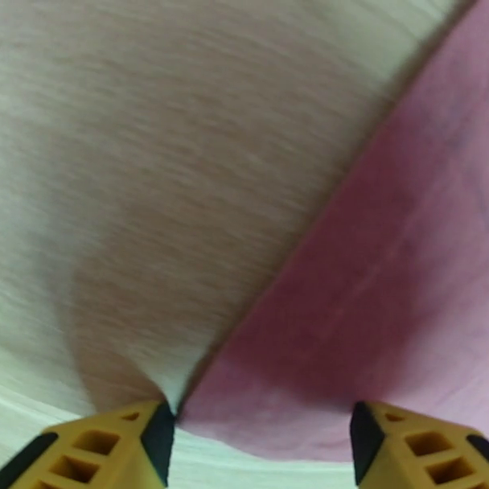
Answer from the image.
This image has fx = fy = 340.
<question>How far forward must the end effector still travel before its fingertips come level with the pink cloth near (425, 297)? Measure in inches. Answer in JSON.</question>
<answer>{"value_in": 0.5}</answer>
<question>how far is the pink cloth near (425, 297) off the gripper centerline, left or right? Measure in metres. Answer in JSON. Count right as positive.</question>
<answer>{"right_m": 0.044}</answer>
